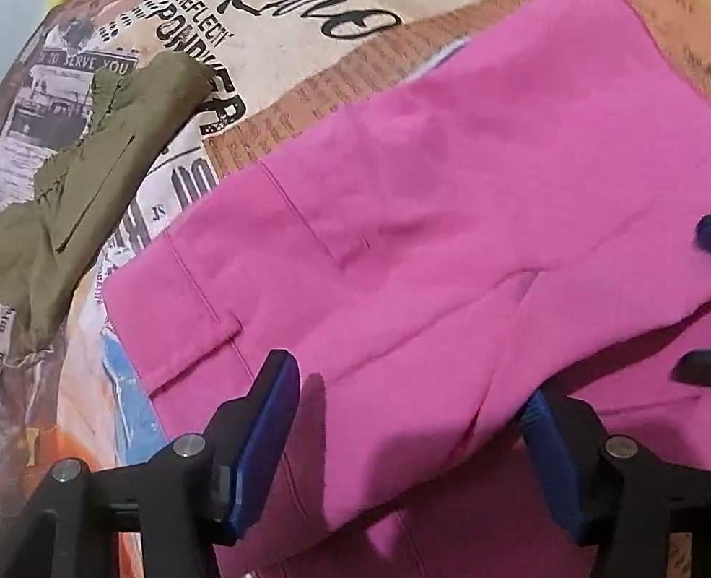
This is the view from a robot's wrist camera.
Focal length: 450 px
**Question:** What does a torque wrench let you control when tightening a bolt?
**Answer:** It lets you control how much turning force is applied to the bolt.

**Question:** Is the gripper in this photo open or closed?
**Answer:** It is open.

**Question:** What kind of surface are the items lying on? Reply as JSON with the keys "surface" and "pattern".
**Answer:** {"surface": "printed covering", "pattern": "newspaper-style collage of words and pictures"}

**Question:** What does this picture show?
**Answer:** Black and blue gripper fingers are positioned over a piece of bright pink fabric, with an olive green cloth item nearby, on a surface printed with a newspaper-style collage.

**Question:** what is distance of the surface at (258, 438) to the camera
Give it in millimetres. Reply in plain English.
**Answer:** 86mm, roughly.

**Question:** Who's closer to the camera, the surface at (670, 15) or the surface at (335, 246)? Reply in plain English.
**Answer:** Going with the surface at (335, 246).

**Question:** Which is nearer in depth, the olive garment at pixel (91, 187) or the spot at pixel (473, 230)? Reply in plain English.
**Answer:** It looks like the spot at pixel (473, 230) is nearer.

